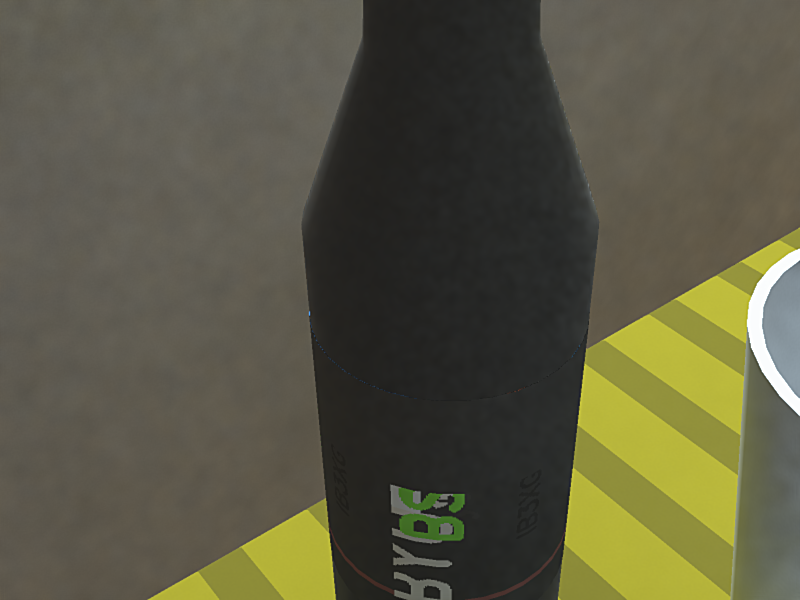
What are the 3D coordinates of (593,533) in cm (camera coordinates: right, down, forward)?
(5.9, 7.1, 33.3)

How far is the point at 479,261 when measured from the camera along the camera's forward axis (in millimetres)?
197

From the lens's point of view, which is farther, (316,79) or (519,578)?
(316,79)

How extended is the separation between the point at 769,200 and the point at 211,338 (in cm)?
56.0

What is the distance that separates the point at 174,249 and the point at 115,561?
8.56 inches

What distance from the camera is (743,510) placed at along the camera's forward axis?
0.858 ft

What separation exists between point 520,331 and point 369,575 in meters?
0.083

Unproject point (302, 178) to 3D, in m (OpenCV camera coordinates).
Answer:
(-0.055, -0.069, 0.622)

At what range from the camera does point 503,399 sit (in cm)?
21.6

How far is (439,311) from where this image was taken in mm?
200

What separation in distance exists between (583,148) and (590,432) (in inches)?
17.11

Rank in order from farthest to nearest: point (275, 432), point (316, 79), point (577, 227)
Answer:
point (275, 432) > point (316, 79) > point (577, 227)

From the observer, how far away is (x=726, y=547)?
32.8 cm

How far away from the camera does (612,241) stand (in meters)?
0.850

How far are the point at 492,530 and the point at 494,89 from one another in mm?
100

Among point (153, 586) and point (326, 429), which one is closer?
point (326, 429)

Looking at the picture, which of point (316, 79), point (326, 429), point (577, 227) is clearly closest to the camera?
point (577, 227)

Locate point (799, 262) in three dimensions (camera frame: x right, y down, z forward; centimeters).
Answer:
(9.4, -0.9, 25.8)

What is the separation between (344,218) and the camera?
0.668 ft

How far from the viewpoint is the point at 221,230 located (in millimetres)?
604

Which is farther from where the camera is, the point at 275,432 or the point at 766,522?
the point at 275,432

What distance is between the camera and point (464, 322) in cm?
20.2

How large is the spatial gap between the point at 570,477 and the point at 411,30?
4.69 inches
